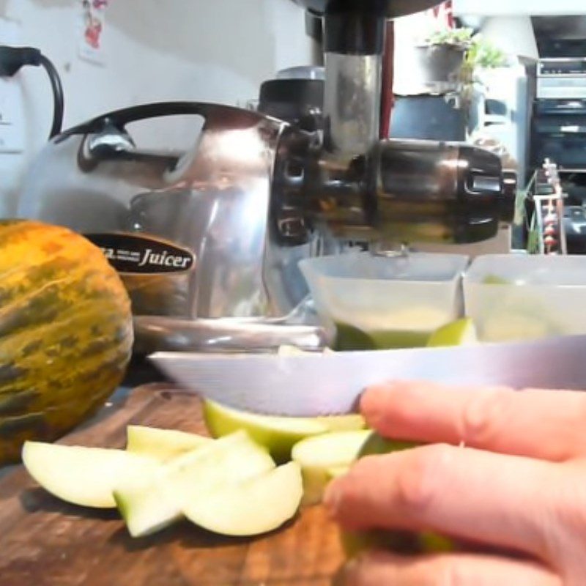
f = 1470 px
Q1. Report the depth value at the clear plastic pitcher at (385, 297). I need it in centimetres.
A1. Its depth is about 99.2 centimetres.

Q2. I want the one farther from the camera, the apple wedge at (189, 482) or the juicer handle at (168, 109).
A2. It's the juicer handle.

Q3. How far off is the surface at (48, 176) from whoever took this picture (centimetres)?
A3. Estimated at 107.5 centimetres.

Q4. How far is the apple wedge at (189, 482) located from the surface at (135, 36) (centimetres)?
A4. Best guess: 65.0 centimetres.

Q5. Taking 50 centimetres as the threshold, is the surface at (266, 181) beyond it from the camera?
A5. yes

